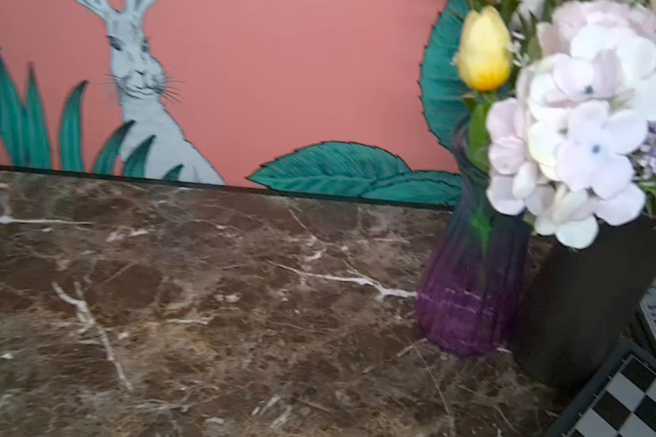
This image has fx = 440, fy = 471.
(1) narrower than 0.02 m, the yellow tulip @ x=486, y=37? (Y/N)
Solution: N.
(2) How far is the vase @ x=473, y=274 from me, looking through this camera?
Solution: Roughly 0.402 m.
(3) depth of the yellow tulip @ x=486, y=37
Solution: Roughly 0.260 m.
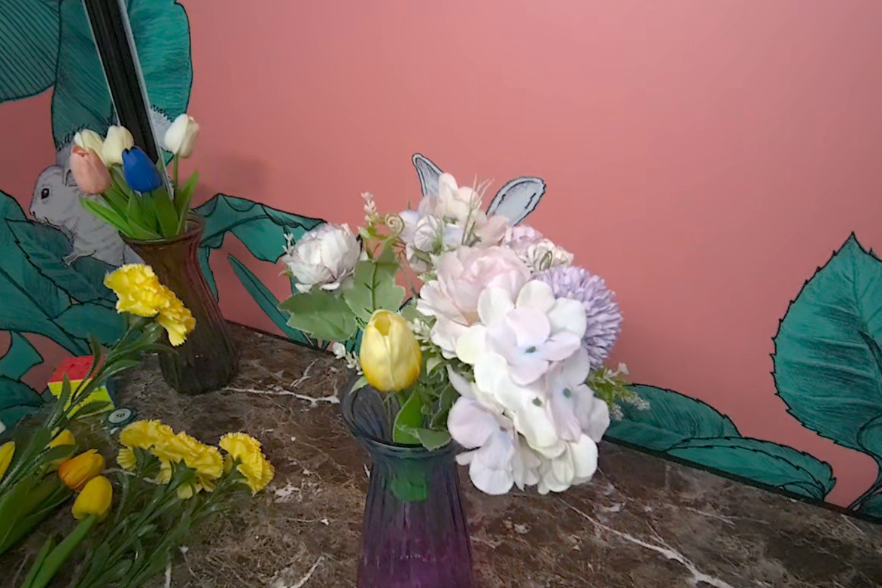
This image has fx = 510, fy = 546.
(4) How far is the frilly yellow flower @ x=256, y=470 from me, looking through this camera?
Solution: Roughly 0.544 m.
(5) depth of the yellow tulip @ x=392, y=357
Solution: Roughly 0.258 m.
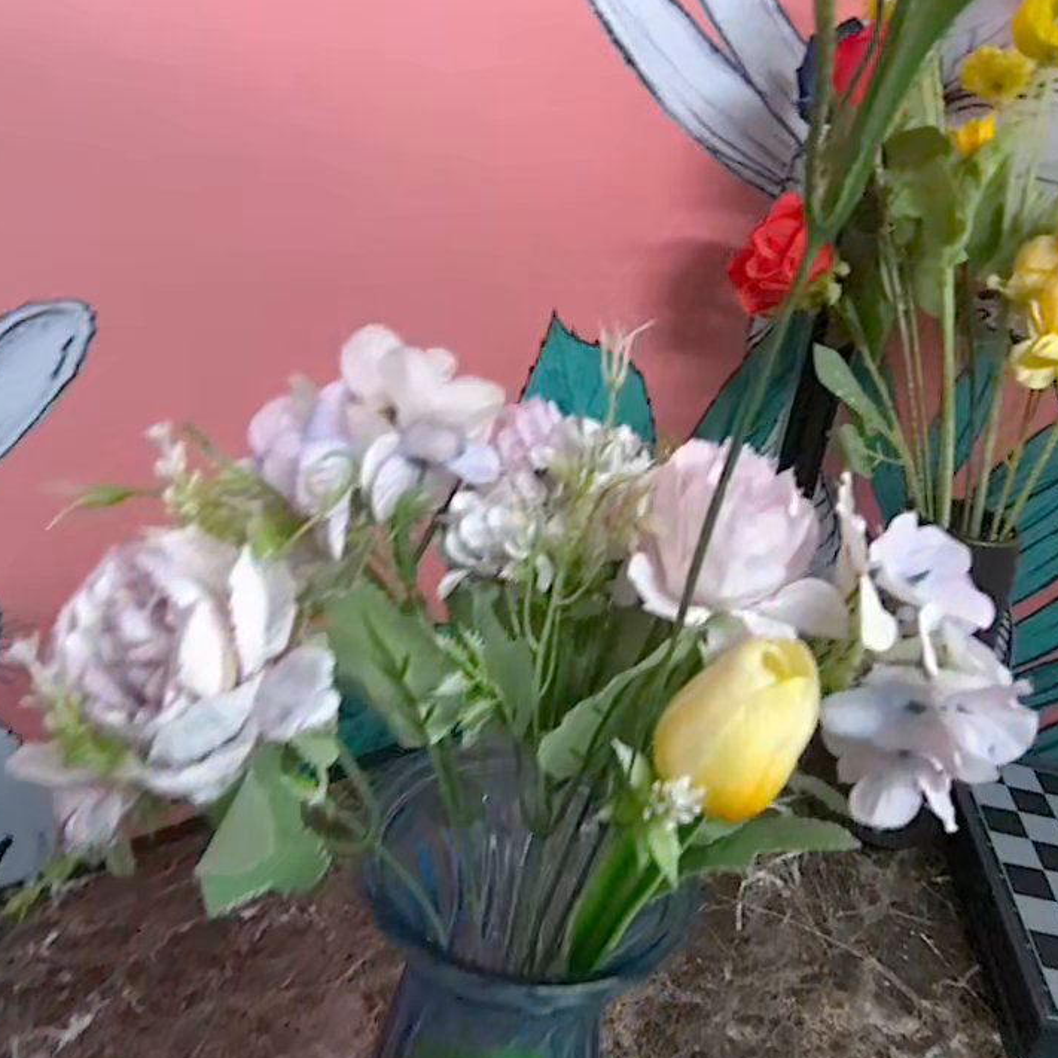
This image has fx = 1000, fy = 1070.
(6) How far is the yellow tulip @ x=737, y=723 from me, looking through this camera?
Solution: Roughly 0.226 m.
(7) depth of the yellow carnation @ x=996, y=72
Solution: Roughly 0.703 m.
